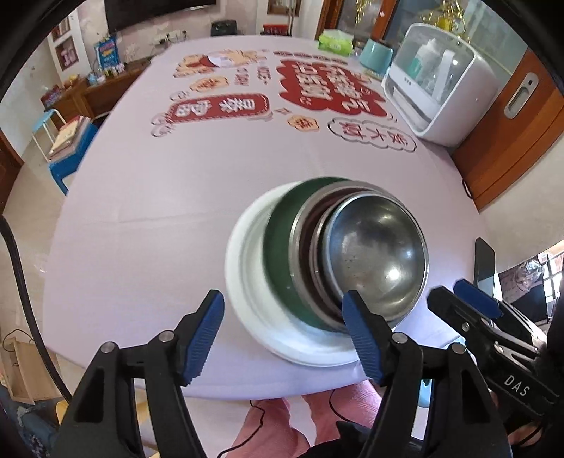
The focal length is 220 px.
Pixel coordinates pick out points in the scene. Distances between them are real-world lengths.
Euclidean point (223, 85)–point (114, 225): 393 millimetres
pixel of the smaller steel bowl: (381, 254)
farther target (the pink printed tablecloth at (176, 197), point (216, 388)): The pink printed tablecloth at (176, 197)
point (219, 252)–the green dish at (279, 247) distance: 83 millimetres
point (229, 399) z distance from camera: 186 millimetres
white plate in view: 1
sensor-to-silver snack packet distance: Not in this picture
